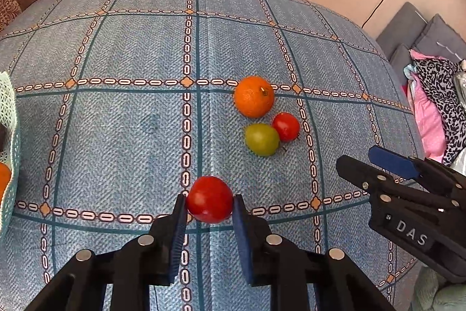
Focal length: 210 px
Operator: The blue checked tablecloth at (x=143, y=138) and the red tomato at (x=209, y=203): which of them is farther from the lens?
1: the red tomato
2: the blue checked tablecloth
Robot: 2
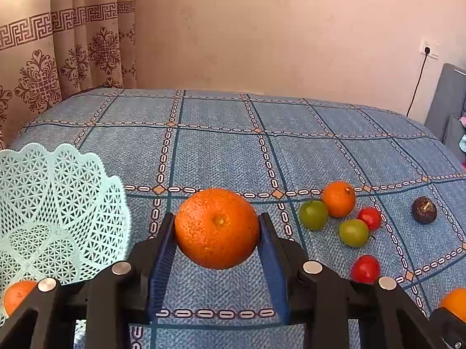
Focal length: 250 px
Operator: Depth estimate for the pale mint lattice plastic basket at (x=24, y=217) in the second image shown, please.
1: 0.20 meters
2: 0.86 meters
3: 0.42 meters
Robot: 1
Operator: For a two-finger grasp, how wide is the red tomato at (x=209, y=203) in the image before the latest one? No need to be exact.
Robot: 0.03 meters
